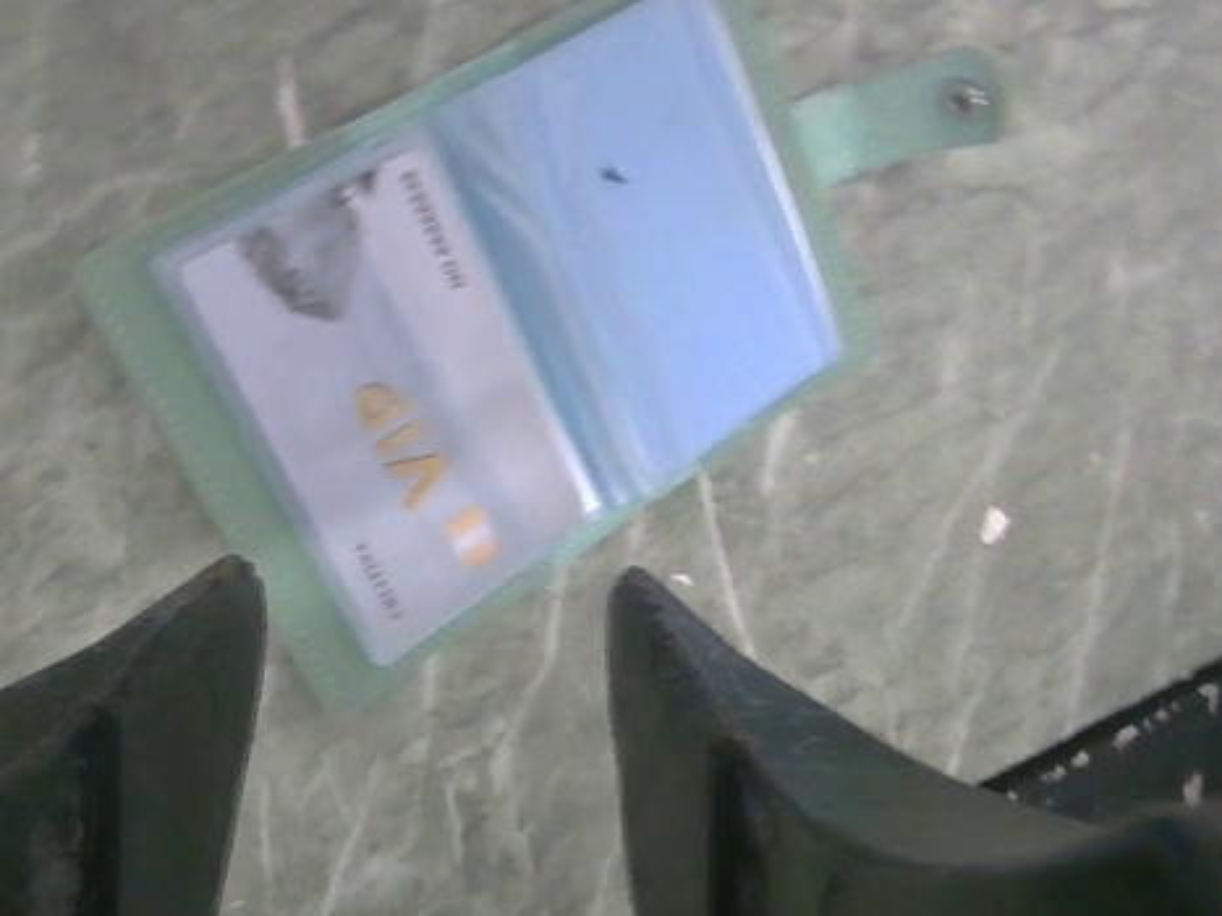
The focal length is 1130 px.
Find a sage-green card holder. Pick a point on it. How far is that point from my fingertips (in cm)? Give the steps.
Where the fingertips would meet: at (431, 579), depth ≈ 14.9 cm
Sage-green card holder: at (453, 333), depth ≈ 23.0 cm
Forward = object depth − fingertip depth = 23.0 − 14.9 = 8.1 cm
Right of the fingertips ≈ 0.1 cm
Down from the fingertips ≈ -4.0 cm
Total distance = √(forward² + right² + down²) = √(8.1² + 0.1² + (-4.0)²) = 9.0 cm
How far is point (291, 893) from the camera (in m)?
0.24
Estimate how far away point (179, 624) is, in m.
0.11
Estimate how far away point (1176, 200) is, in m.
0.33
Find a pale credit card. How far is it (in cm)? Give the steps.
Pixel: (338, 294)
Opposite edges: (293, 200), (489, 591)
Size in the image = √((489 − 293)² + (591 − 200)²) = 437 px
Physical size ≈ 8.9 cm
Distance from the camera = focal length × physical size / size in the image = 1130 × 8.9 / 437 = 23.0 cm
